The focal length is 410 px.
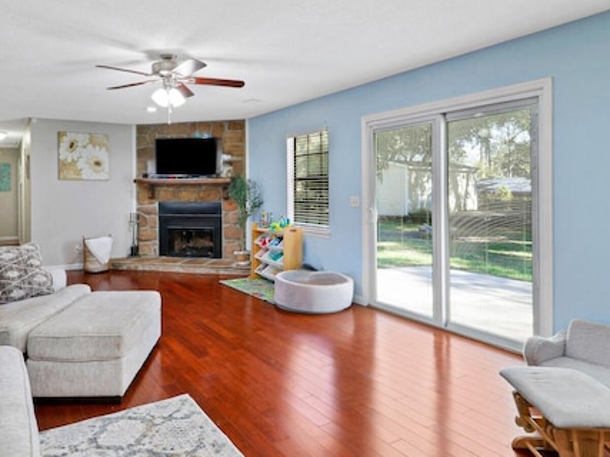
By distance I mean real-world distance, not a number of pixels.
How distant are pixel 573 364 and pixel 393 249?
188 cm

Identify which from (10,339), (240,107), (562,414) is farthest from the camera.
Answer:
(240,107)

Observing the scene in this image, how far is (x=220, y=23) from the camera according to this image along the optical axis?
2.64m

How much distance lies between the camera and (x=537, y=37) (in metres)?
3.14

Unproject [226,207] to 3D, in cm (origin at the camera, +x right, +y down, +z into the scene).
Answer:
(-132, -35, 669)

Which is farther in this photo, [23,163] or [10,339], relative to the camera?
[23,163]

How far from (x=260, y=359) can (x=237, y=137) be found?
4.29 meters

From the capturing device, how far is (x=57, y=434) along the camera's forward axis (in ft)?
6.39

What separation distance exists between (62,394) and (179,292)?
2.78 metres

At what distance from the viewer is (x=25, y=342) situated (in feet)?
7.39

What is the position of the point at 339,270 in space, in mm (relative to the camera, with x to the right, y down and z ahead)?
(375, 485, 4969)

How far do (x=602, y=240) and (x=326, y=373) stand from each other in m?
1.98

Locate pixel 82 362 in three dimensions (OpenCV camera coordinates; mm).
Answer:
(-1305, 780, 2288)

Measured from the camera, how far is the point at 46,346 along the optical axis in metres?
2.25

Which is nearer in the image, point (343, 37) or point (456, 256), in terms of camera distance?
point (343, 37)

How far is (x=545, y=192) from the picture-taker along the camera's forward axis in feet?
10.4

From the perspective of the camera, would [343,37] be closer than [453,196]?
Yes

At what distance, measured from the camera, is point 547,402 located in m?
1.91

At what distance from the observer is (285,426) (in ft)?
7.26

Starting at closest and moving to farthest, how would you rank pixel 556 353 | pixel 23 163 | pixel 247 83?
1. pixel 556 353
2. pixel 247 83
3. pixel 23 163

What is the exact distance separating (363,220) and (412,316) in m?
1.09

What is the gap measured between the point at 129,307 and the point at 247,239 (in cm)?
396

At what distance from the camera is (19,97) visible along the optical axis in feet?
14.6
